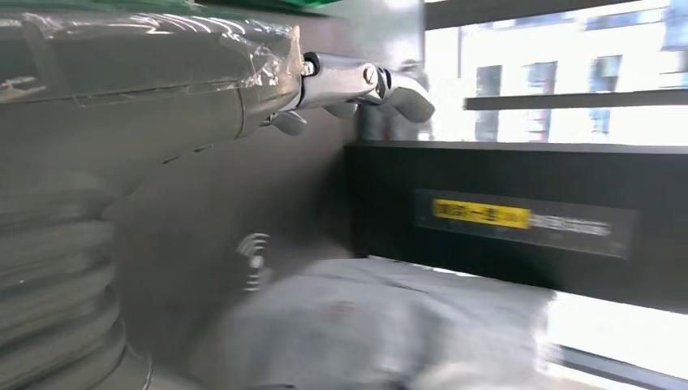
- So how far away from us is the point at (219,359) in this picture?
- 0.297 meters
